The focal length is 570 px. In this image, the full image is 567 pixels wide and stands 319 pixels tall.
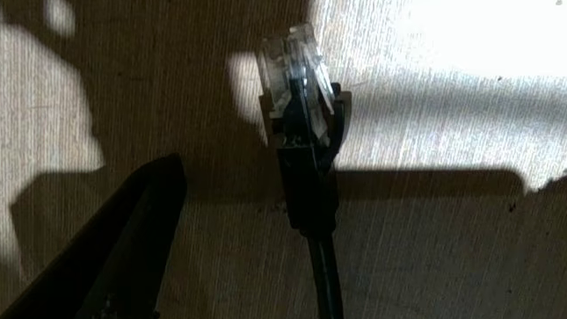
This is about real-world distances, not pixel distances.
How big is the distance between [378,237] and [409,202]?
0.036ft

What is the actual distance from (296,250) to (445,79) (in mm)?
51

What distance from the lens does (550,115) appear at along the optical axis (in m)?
0.116

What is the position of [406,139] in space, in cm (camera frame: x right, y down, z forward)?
(2.7, -0.4, 12.2)

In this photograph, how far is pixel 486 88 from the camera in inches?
4.59

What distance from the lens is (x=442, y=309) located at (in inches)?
5.26

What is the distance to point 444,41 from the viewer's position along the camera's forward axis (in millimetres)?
115

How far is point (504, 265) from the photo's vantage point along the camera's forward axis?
12.8 cm

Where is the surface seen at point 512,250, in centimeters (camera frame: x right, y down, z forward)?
(5.3, 2.1, 12.7)

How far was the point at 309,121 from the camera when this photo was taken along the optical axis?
0.369ft

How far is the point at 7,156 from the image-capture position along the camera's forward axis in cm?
13.3

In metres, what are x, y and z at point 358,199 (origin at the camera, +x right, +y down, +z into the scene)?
(0.017, 0.009, 0.127)

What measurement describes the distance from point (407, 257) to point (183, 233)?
5.2 centimetres

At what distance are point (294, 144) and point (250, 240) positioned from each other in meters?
0.031

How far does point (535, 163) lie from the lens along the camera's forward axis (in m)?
0.120

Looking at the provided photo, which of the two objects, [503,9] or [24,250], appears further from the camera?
[24,250]

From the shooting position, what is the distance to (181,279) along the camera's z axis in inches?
5.42

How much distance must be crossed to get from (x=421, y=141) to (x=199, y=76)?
49 millimetres

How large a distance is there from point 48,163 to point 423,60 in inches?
3.31
